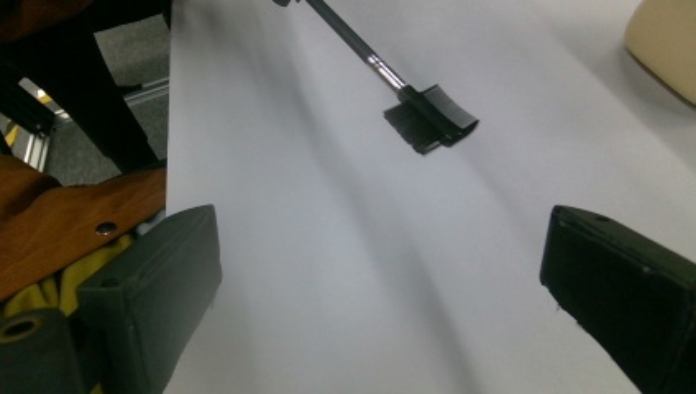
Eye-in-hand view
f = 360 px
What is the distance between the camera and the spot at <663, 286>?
6.1 centimetres

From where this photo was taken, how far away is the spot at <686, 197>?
17.9 centimetres

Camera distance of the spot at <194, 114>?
26.0 centimetres

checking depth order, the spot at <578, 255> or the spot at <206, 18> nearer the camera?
the spot at <578, 255>

